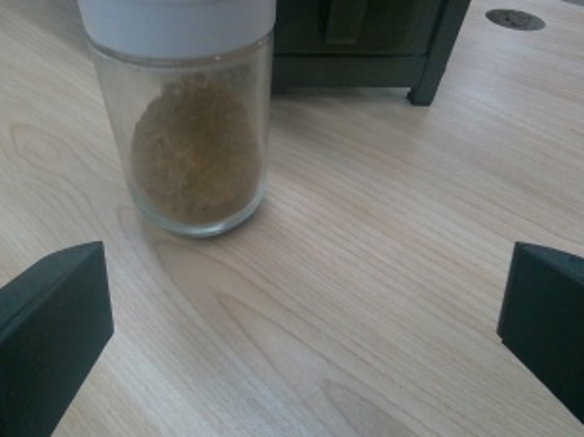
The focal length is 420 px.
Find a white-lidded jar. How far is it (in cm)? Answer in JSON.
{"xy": [179, 50], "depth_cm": 12.1}
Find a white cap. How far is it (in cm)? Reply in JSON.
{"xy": [151, 29], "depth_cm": 11.6}
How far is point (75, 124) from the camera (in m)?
0.243
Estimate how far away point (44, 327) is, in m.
0.067
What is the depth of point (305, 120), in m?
0.252
